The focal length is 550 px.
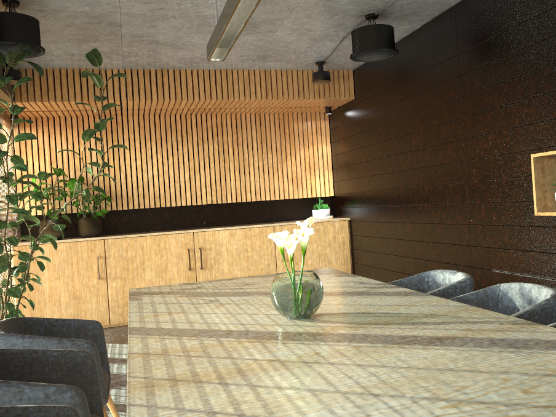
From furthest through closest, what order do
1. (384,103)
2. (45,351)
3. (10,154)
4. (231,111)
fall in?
(231,111) → (10,154) → (384,103) → (45,351)

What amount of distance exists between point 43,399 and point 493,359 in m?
1.84

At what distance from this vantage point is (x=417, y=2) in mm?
5433

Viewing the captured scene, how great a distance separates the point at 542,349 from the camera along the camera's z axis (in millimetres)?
2078

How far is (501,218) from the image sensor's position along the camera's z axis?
16.7 ft

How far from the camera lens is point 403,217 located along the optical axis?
273 inches

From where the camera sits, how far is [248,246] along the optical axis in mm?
8226

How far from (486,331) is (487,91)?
338 centimetres

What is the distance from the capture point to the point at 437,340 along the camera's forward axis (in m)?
2.32

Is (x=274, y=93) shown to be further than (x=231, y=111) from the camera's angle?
No

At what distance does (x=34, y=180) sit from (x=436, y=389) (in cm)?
731

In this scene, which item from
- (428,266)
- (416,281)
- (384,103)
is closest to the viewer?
(416,281)

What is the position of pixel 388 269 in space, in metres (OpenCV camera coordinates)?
(1.51, 0.84, 7.45)

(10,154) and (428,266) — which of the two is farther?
(10,154)

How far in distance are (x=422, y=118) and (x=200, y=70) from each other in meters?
3.13

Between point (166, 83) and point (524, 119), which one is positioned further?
point (166, 83)

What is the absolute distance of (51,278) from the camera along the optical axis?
24.7ft

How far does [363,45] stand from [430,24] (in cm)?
100

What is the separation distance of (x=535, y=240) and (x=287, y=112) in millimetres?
5144

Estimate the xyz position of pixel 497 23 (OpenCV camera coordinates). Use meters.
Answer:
(2.01, -1.70, 4.94)

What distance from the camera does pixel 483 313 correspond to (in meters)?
2.77

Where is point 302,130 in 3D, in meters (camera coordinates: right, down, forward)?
(0.42, -1.32, 9.15)

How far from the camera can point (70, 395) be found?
237 centimetres
